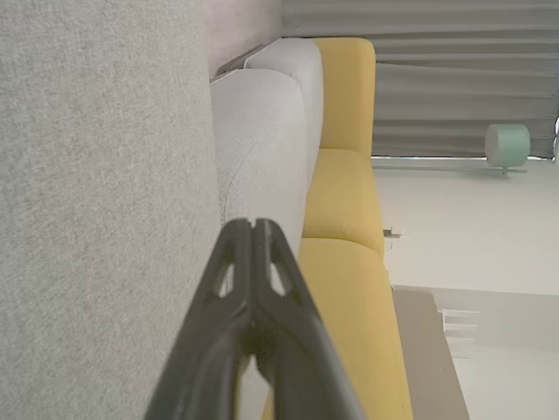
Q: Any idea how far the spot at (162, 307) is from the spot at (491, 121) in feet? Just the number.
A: 12.4
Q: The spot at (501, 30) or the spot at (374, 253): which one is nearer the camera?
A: spot at (374, 253)
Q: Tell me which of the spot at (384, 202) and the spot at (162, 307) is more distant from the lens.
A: spot at (384, 202)
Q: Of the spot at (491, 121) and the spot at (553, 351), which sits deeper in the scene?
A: spot at (491, 121)
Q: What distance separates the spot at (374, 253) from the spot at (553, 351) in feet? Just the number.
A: 3.2
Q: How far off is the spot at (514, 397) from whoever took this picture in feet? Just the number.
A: 6.2
